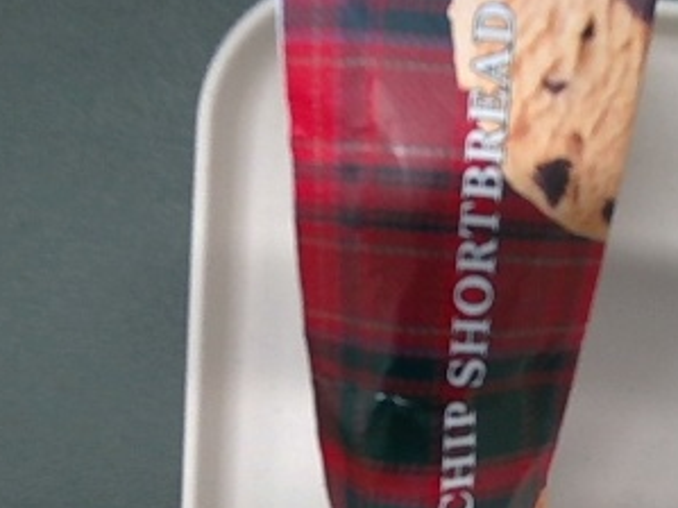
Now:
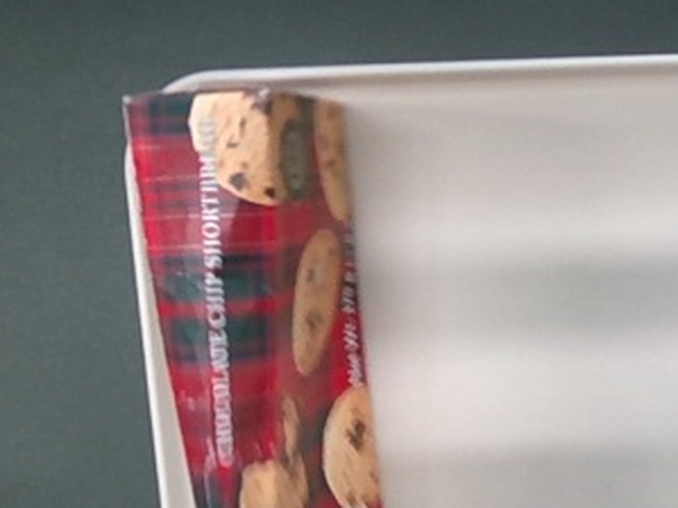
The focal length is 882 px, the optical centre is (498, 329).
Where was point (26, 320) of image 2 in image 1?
[10, 328]
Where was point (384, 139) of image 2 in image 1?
hidden
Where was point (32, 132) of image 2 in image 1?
[61, 37]
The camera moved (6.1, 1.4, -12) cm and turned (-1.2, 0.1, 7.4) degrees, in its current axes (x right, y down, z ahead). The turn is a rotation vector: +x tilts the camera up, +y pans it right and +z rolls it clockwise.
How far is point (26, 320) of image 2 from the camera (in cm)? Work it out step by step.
Same point in image 1: (10, 328)
Lens distortion: small
Without the rotation = (10, 328) rotated by (1.2, -0.1, -7.4) degrees = (11, 373)
Disparity in y = 373 − 320 = 53 px
Pixels from centre = 373 − 329 = 44 px
Depth = (focal length × move down − pixels from centre × move ahead) ÷ disparity = (882 × 1.4 − 44 × (-12)) ÷ 53 = (1234.8 − (-528)) ÷ 53 = 1762.8 ÷ 53 = 33.3 cm
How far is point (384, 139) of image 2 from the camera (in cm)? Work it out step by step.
Same point in image 1: hidden, so can't triangulate
Depth by eye ≈ 31.8 cm
